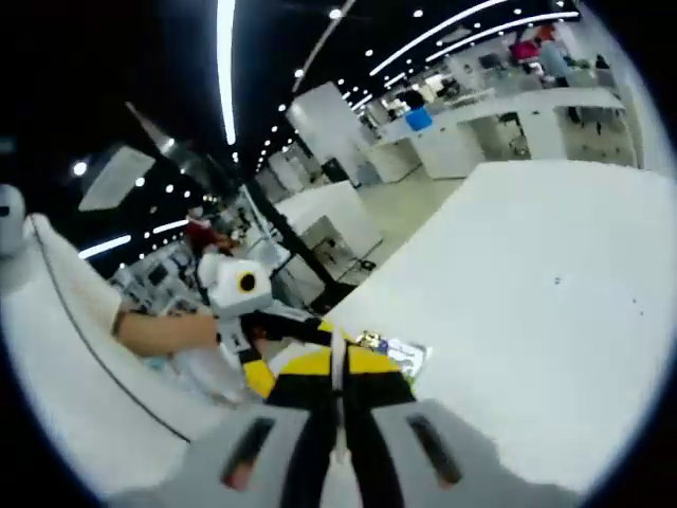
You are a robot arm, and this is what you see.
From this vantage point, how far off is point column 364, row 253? 2.25 m
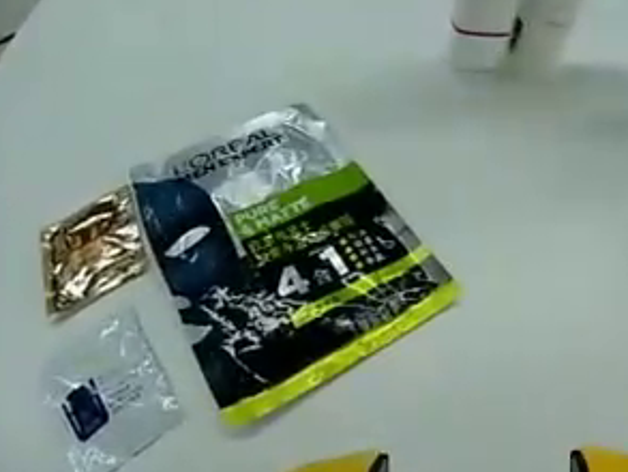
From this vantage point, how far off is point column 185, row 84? 0.30 m
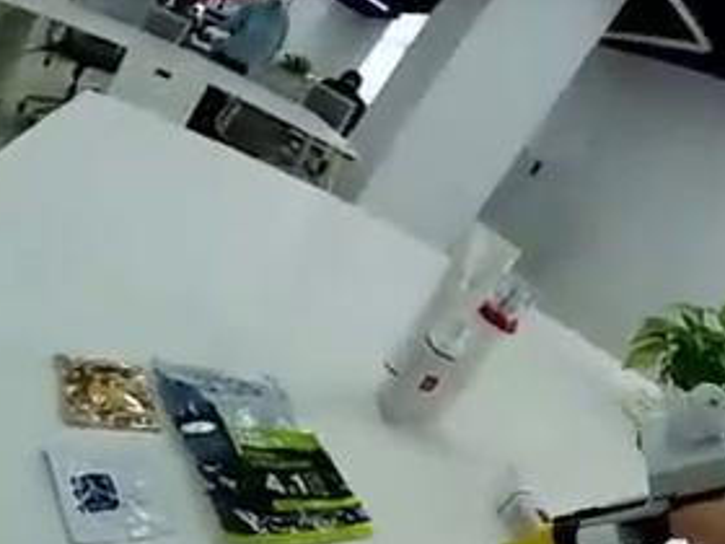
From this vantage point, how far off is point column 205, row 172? 0.86 m
